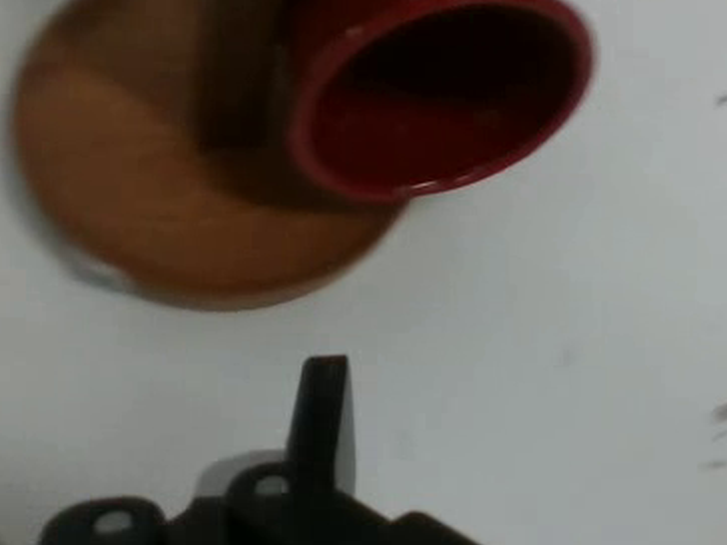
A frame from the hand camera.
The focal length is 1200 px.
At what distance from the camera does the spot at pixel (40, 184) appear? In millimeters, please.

Approx. 411 mm

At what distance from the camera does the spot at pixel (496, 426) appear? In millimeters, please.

Approx. 418 mm

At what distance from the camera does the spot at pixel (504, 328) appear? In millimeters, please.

Approx. 435 mm

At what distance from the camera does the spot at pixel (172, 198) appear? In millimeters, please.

Approx. 419 mm

